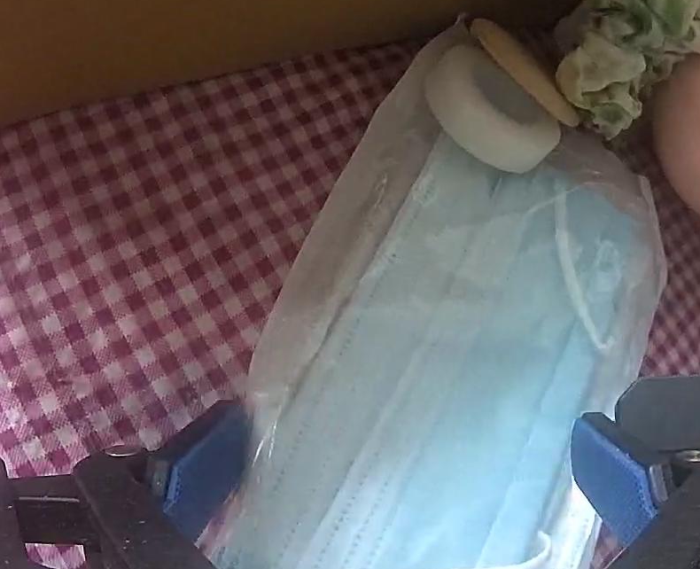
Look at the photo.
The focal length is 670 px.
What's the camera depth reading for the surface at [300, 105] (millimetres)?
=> 199 millimetres
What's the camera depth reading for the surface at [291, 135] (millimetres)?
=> 194 millimetres
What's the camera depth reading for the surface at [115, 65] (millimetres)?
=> 161 millimetres
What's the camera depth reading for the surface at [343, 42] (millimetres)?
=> 204 millimetres
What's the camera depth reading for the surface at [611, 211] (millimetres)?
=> 226 millimetres
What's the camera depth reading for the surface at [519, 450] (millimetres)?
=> 181 millimetres
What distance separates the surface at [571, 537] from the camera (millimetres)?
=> 175 millimetres
